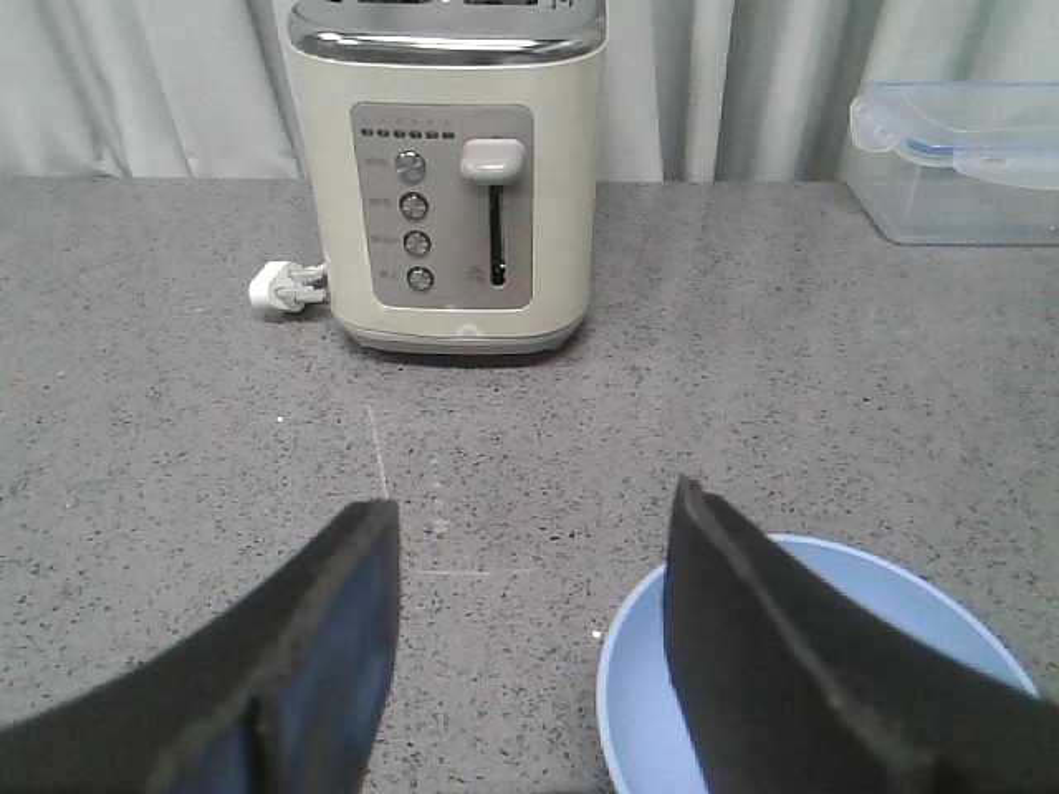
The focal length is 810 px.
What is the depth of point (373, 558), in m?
0.102
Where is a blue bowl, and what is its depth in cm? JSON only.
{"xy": [646, 736], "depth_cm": 27.4}
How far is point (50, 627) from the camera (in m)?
0.331
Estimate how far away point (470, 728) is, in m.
0.298
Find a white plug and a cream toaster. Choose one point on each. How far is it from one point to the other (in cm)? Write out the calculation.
White plug: pixel (285, 285), depth ≈ 49.0 cm
Cream toaster: pixel (450, 111), depth ≈ 36.6 cm
Gap across the image ≈ 13.0 cm
Depth gap = 49.0 - 36.6 = 12.4 cm
Straight-line distance = √(gap across the image² + depth gap²) = √(13.0² + 12.4²) = 18.0 cm
